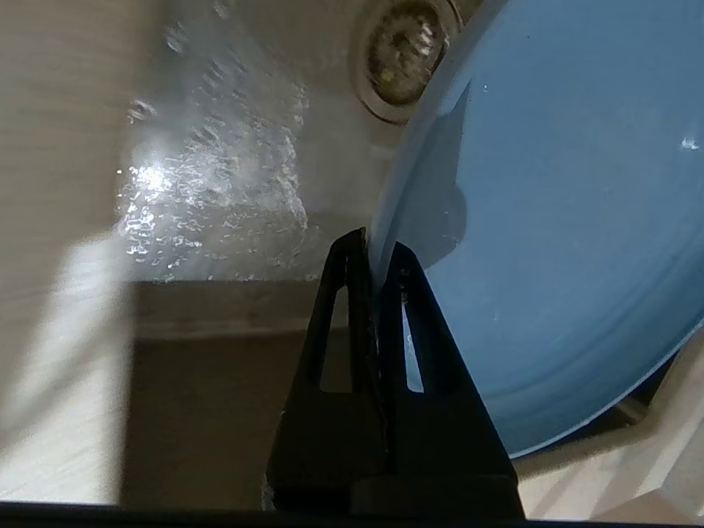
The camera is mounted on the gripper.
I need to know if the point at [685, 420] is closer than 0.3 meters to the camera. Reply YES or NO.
NO
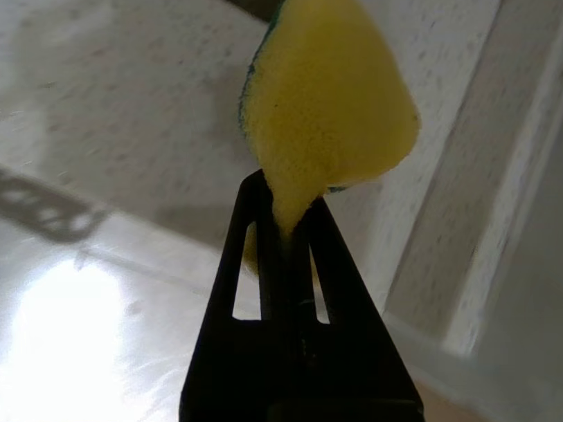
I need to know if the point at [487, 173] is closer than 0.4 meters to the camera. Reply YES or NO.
YES
